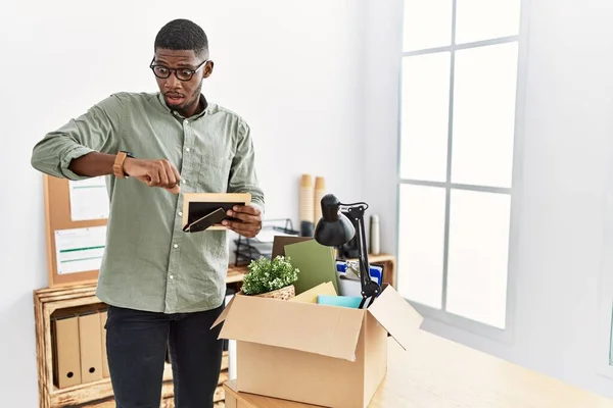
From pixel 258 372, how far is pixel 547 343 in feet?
6.18

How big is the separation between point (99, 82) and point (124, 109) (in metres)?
1.18

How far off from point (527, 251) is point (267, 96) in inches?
65.4

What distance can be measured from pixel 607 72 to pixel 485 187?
833 mm

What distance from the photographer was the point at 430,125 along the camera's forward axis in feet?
10.9

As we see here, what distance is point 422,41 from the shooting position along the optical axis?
11.0ft

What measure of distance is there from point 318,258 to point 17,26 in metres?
1.84

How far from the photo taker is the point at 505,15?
288 centimetres

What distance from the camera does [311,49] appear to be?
3389 mm

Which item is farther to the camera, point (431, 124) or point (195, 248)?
point (431, 124)

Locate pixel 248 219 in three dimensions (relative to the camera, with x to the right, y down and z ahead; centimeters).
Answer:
(-17, 5, 160)

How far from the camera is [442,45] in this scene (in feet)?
10.5

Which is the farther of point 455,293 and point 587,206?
point 455,293

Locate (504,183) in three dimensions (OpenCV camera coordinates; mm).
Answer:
(1046, -111, 2928)

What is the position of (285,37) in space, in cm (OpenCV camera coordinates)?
(-12, -99, 327)

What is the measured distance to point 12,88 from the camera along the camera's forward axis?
2455 millimetres

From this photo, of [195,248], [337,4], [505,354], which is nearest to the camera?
[195,248]

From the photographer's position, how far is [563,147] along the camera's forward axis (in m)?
2.60

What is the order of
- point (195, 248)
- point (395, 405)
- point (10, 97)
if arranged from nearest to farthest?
point (395, 405)
point (195, 248)
point (10, 97)

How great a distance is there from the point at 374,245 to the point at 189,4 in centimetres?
182

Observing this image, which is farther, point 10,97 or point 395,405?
point 10,97

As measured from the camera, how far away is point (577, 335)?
2.59 m

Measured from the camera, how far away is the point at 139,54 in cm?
278
